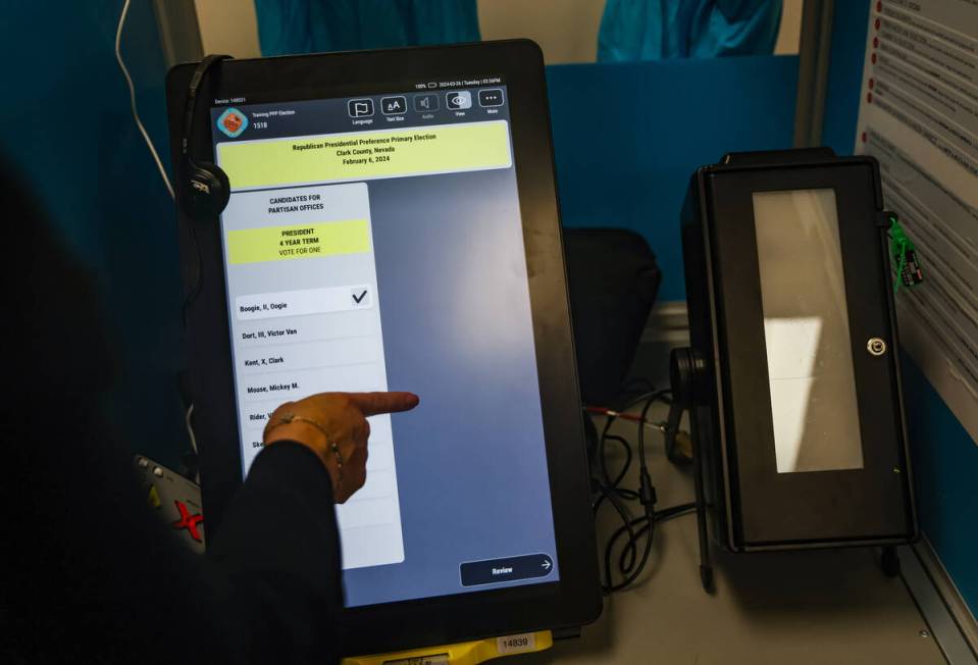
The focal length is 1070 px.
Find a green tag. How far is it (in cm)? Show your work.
Pixel: (904, 256)
Opposite edges: (892, 214), (911, 286)
Apparent size = sqrt((911 - 892)**2 + (286 - 214)**2) = 74 px
Physical size ~ 6.9 cm
Depth = focal length * physical size / apparent size = 1070 * 6.9 / 74 = 99.8 cm
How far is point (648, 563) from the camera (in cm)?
106.0
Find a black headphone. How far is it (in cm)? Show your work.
Pixel: (200, 173)
Opposite edges: (200, 61), (202, 218)
Apparent size = sqrt((202 - 200)**2 + (218 - 61)**2) = 157 px
Physical size ~ 14.2 cm
Depth = focal length * physical size / apparent size = 1070 * 14.2 / 157 = 96.8 cm
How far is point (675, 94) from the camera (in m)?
1.253
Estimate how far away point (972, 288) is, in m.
0.941
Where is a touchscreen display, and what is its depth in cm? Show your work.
Pixel: (395, 311)
Opposite edges: (333, 99), (472, 589)
Apparent size = sqrt((472 - 333)**2 + (589 - 99)**2) = 509 px
Physical size ~ 46.0 cm
Depth = focal length * physical size / apparent size = 1070 * 46.0 / 509 = 96.7 cm
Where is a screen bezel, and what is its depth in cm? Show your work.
Pixel: (545, 315)
Opposite edges: (325, 55), (504, 631)
Apparent size = sqrt((504 - 325)**2 + (631 - 55)**2) = 603 px
Physical size ~ 54.5 cm
Depth = focal length * physical size / apparent size = 1070 * 54.5 / 603 = 96.7 cm
